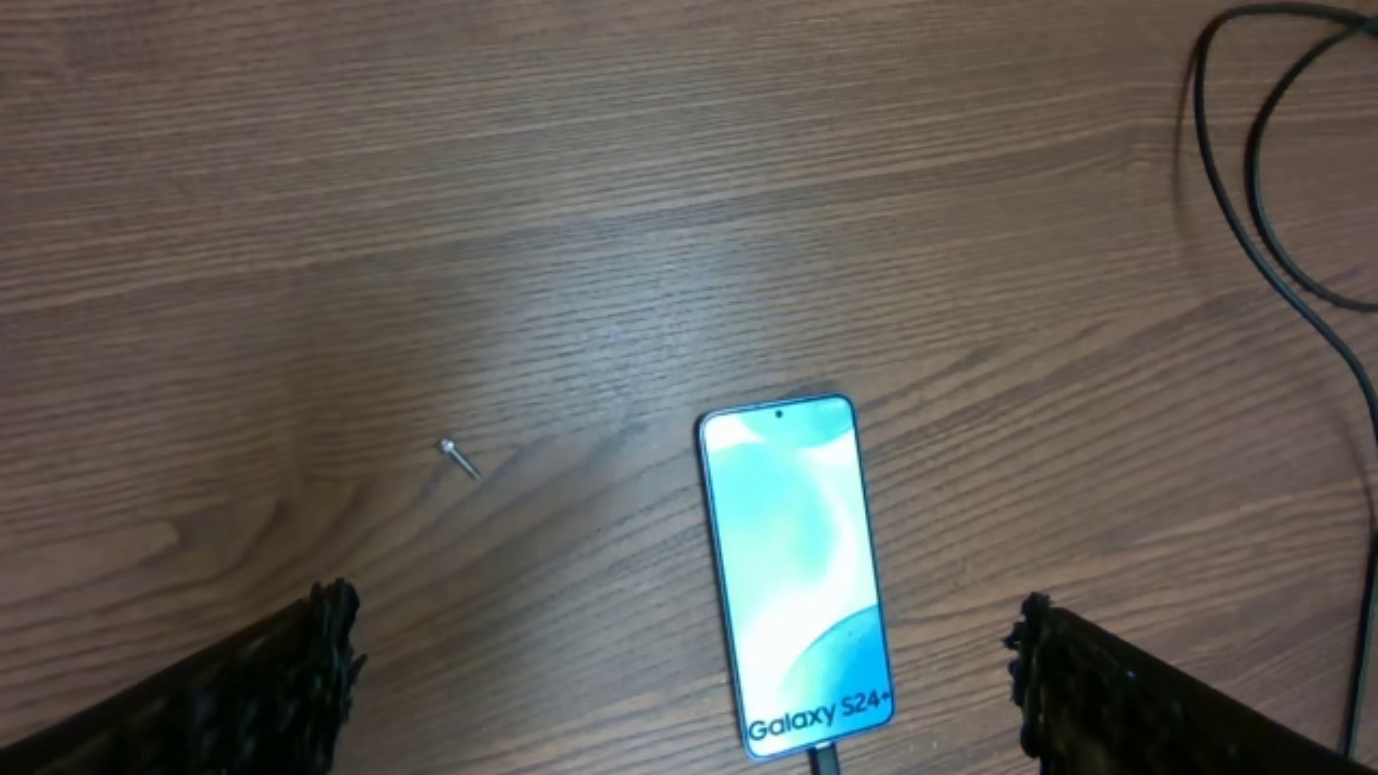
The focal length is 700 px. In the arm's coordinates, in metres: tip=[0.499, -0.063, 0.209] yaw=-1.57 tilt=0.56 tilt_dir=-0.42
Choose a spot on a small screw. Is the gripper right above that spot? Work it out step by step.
Small screw: pixel (446, 442)
Where the gripper would land: (564, 490)
Gap right in the picture ≈ -0.049 m
Gap up in the picture ≈ 0.020 m
Picture right, in the arm's axes = (cos(yaw), sin(yaw)) = (cos(-1.57), sin(-1.57)) = (0.001, -1.000)
Picture up, in the arm's axes = (-sin(yaw), cos(yaw)) = (1.000, 0.001)
Move = gap right · picture right + gap up · picture up = -0.049 · (0.001, -1.000) + 0.020 · (1.000, 0.001) = (0.020, 0.049) m
Target = tip + move = (0.499, -0.063) + (0.020, 0.049) = (0.519, -0.014) m
Length of the move = √(0.020² + 0.049²) = 0.053 m
Lined up (within 0.02 m)? 0.053 ≥ 0.02, so no
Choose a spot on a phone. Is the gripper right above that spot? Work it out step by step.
Phone: pixel (778, 448)
Where the gripper would land: (564, 490)
Gap right in the picture ≈ 0.093 m
Gap up in the picture ≈ 0.018 m
Picture right, in the arm's axes = (cos(yaw), sin(yaw)) = (cos(-1.57), sin(-1.57)) = (0.001, -1.000)
Picture up, in the arm's axes = (-sin(yaw), cos(yaw)) = (1.000, 0.001)
Move = gap right · picture right + gap up · picture up = 0.093 · (0.001, -1.000) + 0.018 · (1.000, 0.001) = (0.018, -0.093) m
Target = tip + move = (0.499, -0.063) + (0.018, -0.093) = (0.517, -0.156) m
Length of the move = √(0.018² + (-0.093)²) = 0.095 m
Lined up (within 0.02 m)? 0.095 ≥ 0.02, so no
